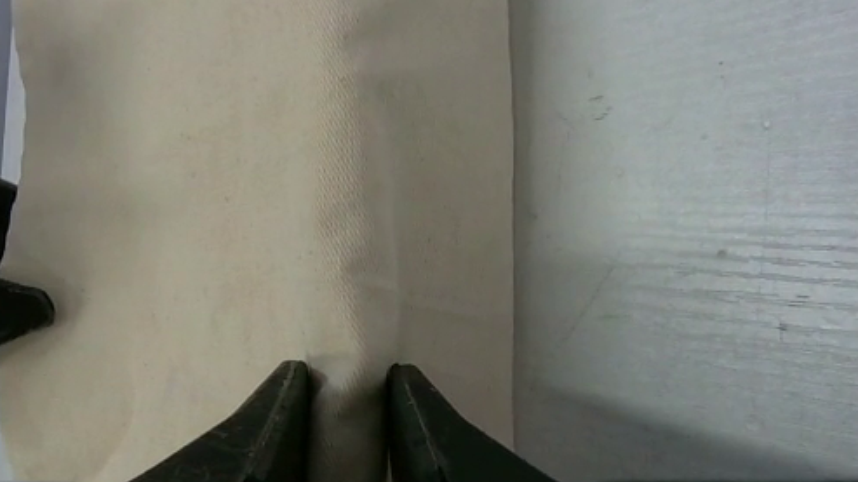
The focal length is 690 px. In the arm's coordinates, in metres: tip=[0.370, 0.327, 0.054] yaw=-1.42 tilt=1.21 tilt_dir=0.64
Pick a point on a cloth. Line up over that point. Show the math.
Cloth: at (348, 390)
Spot straight below the gripper: (462, 367)
Gap right in the image ≈ 0.014 m, ignoring height (the point only appears left of the landing spot because of the viewpoint)
Gap up in the image ≈ -0.004 m
Image right, in the arm's axes = (cos(yaw), sin(yaw)) = (cos(-1.42), sin(-1.42)) = (0.150, -0.989)
Image up, in the arm's axes = (-sin(yaw), cos(yaw)) = (0.989, 0.150)
Move = gap right * image right + gap up * image up = 0.014 * (0.150, -0.989) + (-0.004) * (0.989, 0.150) = (-0.002, -0.014) m
Target = tip + move = (0.370, 0.327) + (-0.002, -0.014) = (0.368, 0.313) m
Length of the move = sqrt((-0.002)^2 + (-0.014)^2) = 0.014 m
Lined up to begin with (within 0.02 m)? 0.014 < 0.02, so yes
